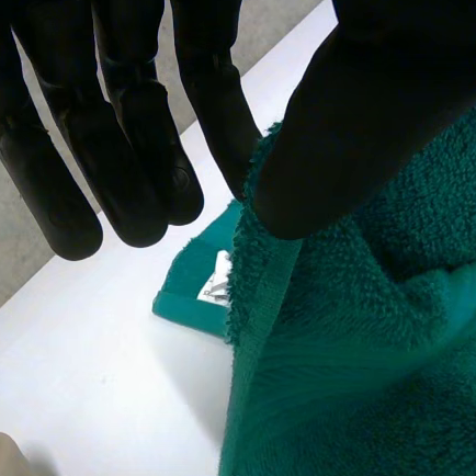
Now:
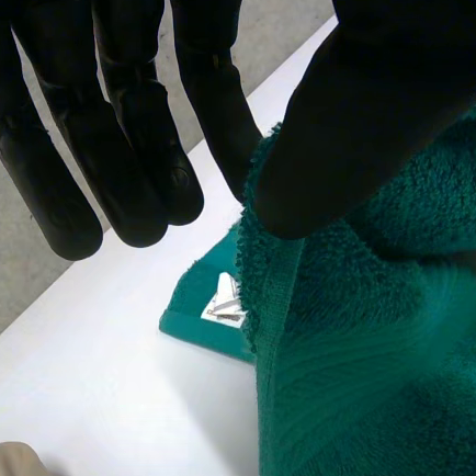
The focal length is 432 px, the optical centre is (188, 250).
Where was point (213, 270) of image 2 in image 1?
[210, 248]
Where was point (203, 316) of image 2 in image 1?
[199, 297]
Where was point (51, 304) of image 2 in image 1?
[41, 286]
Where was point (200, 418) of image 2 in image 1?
[194, 406]
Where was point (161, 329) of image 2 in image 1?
[155, 311]
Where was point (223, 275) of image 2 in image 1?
[221, 254]
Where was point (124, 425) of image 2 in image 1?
[113, 413]
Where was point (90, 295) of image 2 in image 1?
[81, 277]
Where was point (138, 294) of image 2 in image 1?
[131, 275]
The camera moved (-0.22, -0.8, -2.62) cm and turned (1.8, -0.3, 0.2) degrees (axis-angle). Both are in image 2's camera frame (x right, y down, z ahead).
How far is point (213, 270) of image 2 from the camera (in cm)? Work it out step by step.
Match in image 1: (210, 248)
Lens distortion: small
Without the rotation = (210, 248) rotated by (-1.8, 0.3, -0.2) degrees = (212, 261)
Disparity in y = 261 - 270 = -9 px, too small to triangulate
Depth by eye: about 37.2 cm
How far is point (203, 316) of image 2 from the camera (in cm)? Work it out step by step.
Match in image 1: (199, 297)
Lens distortion: small
Without the rotation = (199, 297) rotated by (-1.8, 0.3, -0.2) degrees = (201, 311)
Disparity in y = 311 - 316 = -5 px, too small to triangulate
Depth by eye: about 34.4 cm
